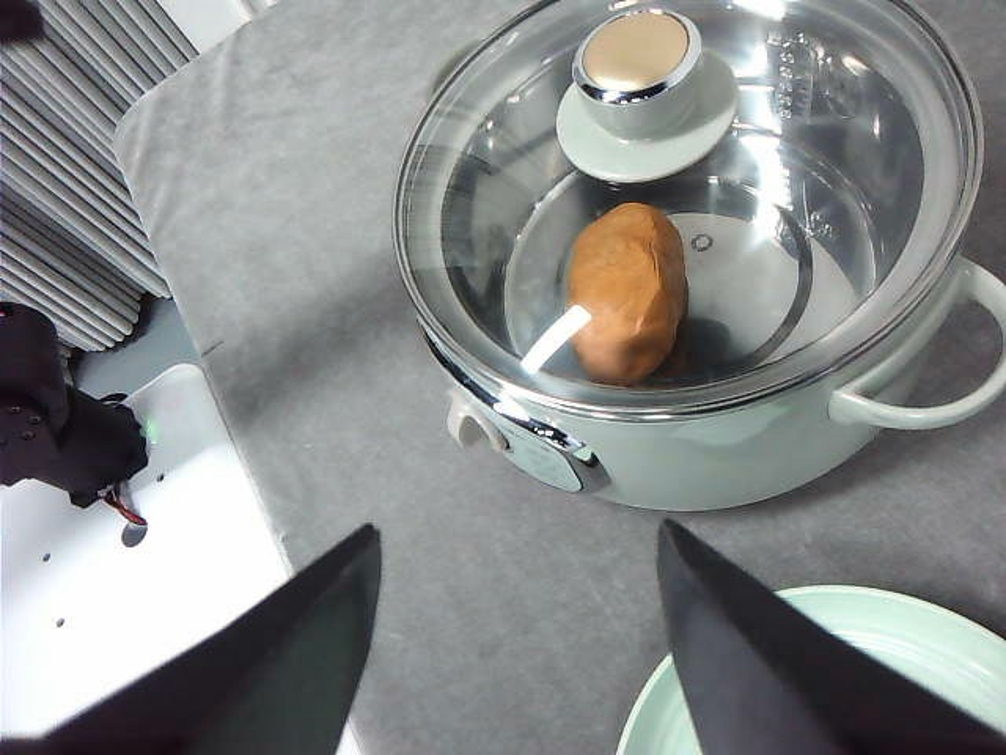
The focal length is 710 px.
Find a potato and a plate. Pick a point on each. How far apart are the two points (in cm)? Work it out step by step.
Potato: pixel (626, 268), depth ≈ 32.6 cm
Plate: pixel (934, 645), depth ≈ 30.5 cm
Offset across the image ≈ 20.8 cm
Depth offset = 32.6 - 30.5 = 2.1 cm
Straight-line distance = sqrt(offset across the image^2 + depth offset^2) = sqrt(20.8^2 + 2.1^2) = 20.9 cm
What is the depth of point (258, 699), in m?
0.076
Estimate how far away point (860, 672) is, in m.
0.078
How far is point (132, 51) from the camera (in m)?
1.261
